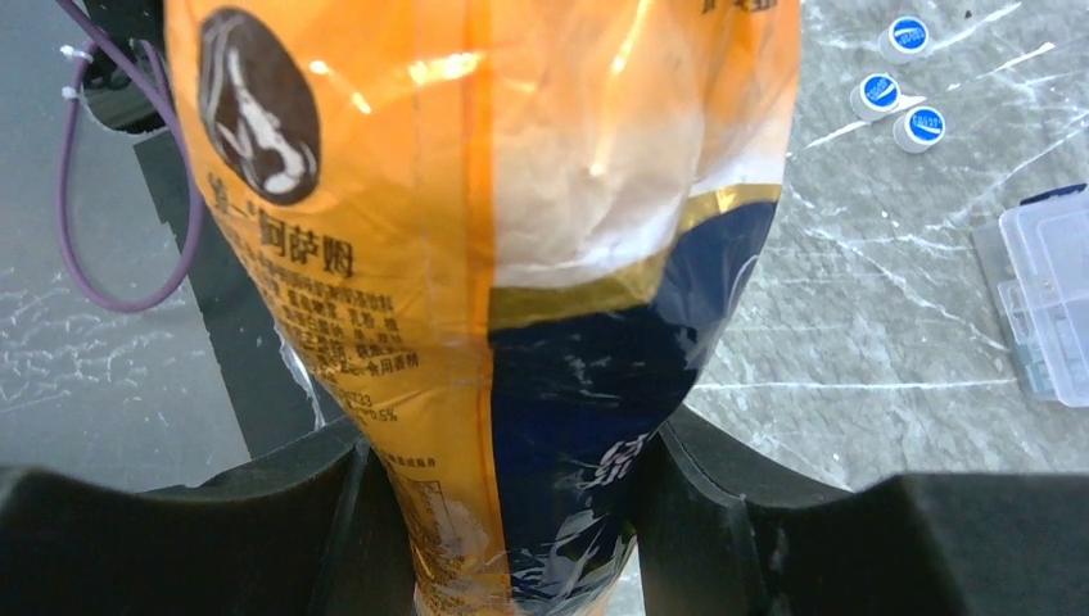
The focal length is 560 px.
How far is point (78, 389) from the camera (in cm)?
38.6
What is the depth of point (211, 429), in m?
0.383
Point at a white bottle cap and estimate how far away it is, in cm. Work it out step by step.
Pixel: (920, 125)
Edge pixels: (898, 143), (941, 114)
Span in the image = √((941 - 898)² + (143 - 114)²) = 52 px
Real span ≈ 3.6 cm
Distance = focal length · real span / span in the image = 560 · 3.6 / 52 = 38.8 cm
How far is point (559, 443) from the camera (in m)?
0.075
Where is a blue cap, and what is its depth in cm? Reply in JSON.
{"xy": [909, 28], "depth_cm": 41.1}
